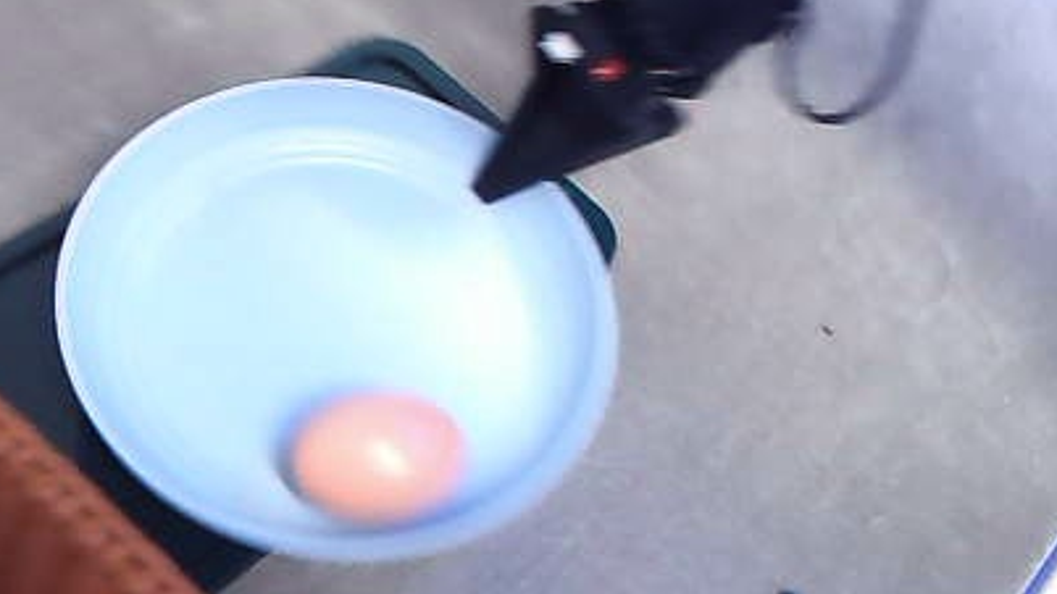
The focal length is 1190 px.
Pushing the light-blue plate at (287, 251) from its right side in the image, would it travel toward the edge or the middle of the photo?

The edge.

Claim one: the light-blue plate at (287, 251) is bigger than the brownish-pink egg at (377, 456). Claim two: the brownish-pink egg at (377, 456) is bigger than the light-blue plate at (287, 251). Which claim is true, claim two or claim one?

Claim one.

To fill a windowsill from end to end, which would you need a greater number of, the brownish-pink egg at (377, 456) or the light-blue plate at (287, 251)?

The brownish-pink egg.

